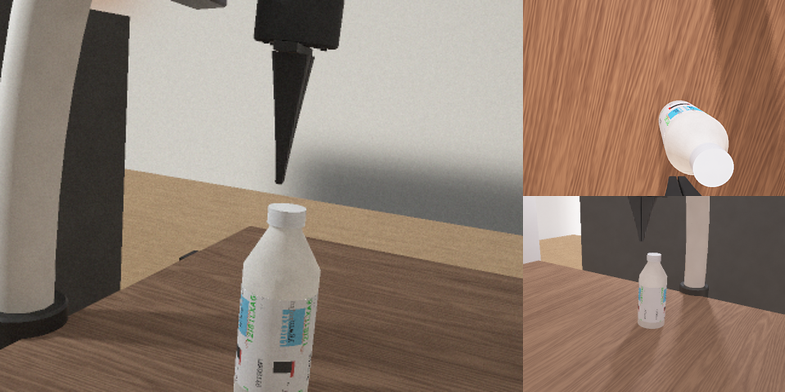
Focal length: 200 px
the surface at 553,76 distance from viewpoint: 0.296 m
viewer distance to the bottle @ 695,142: 0.167 m
further back: the surface at 648,182 or the surface at 712,179: the surface at 648,182
the surface at 598,130 observed depth: 0.306 m
Euclidean distance the bottle @ 695,142 to the surface at 598,130: 0.183 m
point-to-point distance the surface at 673,7–the surface at 668,60: 0.073 m
